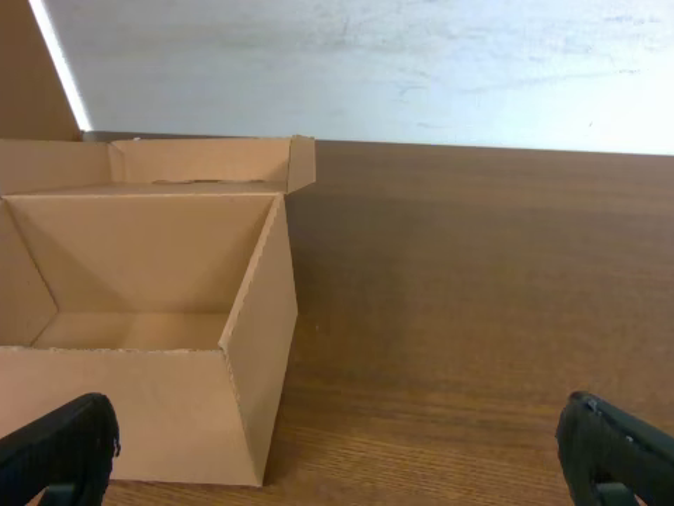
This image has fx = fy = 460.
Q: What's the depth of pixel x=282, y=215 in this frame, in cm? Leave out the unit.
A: 28.7
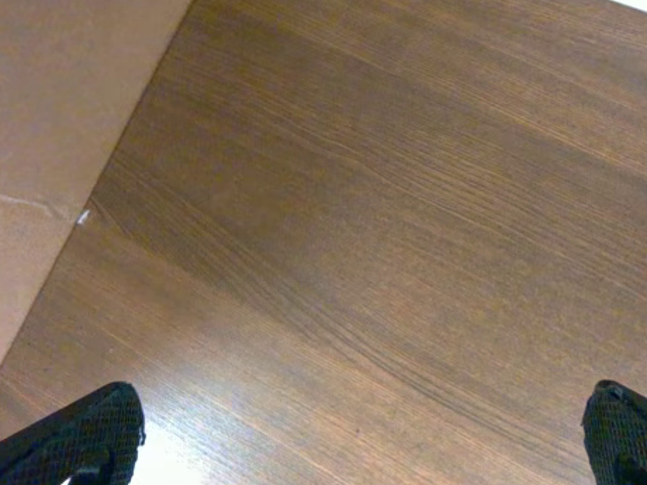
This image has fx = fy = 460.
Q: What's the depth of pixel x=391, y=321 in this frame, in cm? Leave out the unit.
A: 43.0
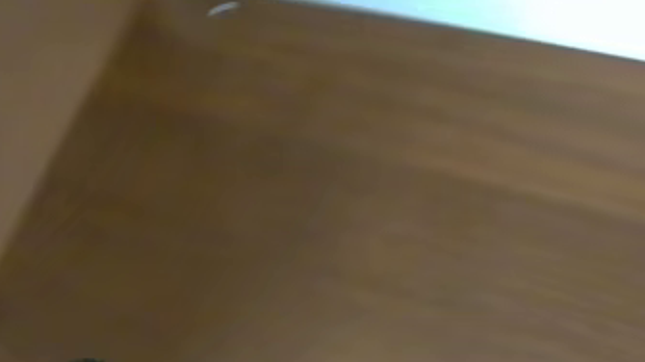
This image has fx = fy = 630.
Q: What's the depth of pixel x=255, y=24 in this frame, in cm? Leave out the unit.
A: 67.5
